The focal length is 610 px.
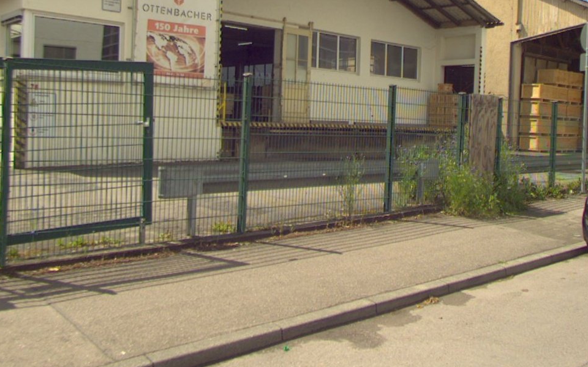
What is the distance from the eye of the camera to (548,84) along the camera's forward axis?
2607cm

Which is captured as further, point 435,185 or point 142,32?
point 142,32

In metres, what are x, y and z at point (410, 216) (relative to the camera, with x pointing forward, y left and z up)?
(8.47, -1.60, -0.43)

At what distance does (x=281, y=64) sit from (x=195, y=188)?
1299 centimetres

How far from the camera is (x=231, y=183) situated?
6.93 m

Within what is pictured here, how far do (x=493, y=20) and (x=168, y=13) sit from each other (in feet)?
45.6

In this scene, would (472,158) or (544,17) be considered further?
(544,17)

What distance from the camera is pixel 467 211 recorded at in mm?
9056

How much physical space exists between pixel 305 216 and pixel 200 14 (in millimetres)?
8044

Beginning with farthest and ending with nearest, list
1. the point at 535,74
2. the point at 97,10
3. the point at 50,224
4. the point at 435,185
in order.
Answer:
1. the point at 535,74
2. the point at 97,10
3. the point at 435,185
4. the point at 50,224

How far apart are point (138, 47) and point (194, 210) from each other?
22.0 ft

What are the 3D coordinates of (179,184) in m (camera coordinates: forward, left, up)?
(6.30, 1.18, -0.01)

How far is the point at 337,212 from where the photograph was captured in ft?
26.2

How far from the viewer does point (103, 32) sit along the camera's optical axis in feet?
56.1

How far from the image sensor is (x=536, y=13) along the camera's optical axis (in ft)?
83.6

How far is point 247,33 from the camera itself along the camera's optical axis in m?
27.0

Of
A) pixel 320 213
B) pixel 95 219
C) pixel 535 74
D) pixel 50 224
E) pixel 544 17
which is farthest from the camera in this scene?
pixel 535 74

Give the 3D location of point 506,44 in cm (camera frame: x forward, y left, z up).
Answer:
(2649, -934, 589)

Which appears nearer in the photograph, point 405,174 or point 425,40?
point 405,174

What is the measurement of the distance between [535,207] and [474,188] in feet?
4.62

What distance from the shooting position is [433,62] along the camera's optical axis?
78.8 ft

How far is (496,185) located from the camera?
30.5ft

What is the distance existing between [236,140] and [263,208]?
807 centimetres
